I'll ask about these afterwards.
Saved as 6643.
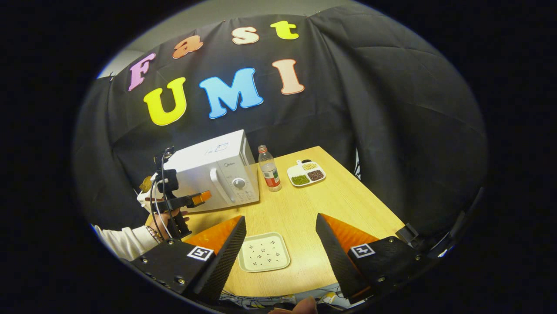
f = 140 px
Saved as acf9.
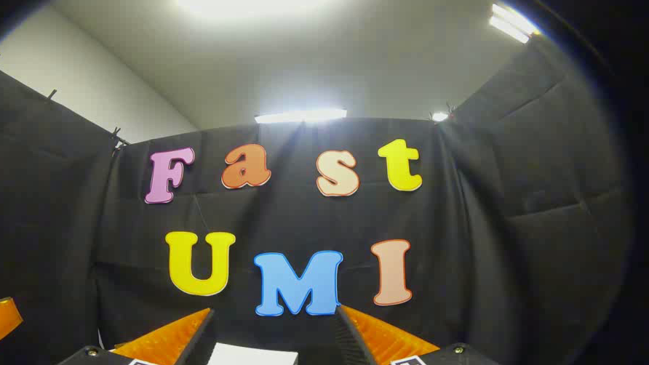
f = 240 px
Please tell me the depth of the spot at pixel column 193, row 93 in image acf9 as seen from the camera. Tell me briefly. It's 96.2 inches away.
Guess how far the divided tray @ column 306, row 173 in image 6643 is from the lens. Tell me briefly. Roughly 24.5 inches.
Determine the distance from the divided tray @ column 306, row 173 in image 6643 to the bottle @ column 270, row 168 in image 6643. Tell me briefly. ~7.5 inches
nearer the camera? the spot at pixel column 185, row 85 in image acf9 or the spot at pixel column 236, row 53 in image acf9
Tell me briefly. Going with the spot at pixel column 236, row 53 in image acf9.
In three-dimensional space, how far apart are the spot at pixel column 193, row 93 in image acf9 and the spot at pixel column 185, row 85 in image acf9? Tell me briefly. Approximately 7.0 inches.
